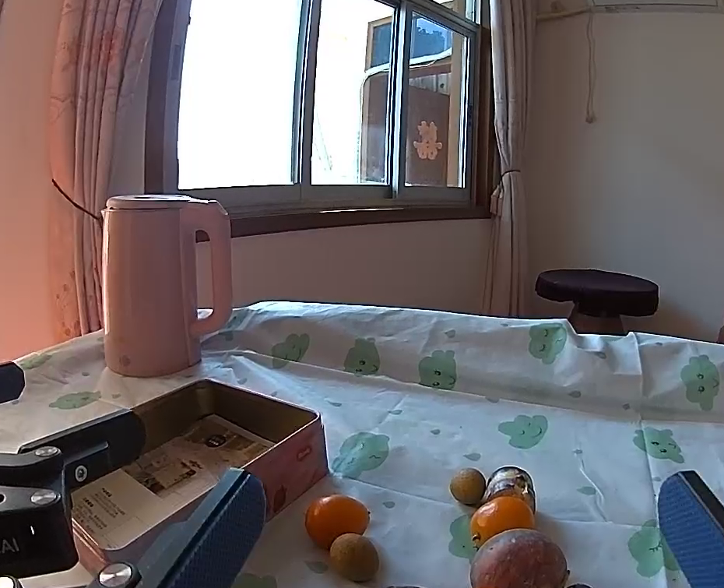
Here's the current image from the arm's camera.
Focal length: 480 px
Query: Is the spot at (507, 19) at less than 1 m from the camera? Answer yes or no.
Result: no
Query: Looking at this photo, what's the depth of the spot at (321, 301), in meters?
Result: About 1.76 m from the camera.
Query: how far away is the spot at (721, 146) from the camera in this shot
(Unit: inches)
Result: 72 in or so.
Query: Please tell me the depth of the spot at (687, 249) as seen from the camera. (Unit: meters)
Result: 2.05 m from the camera.
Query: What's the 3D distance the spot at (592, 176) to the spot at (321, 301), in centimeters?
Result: Somewhere around 167 cm.
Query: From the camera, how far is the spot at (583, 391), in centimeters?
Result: Maybe 44 cm.
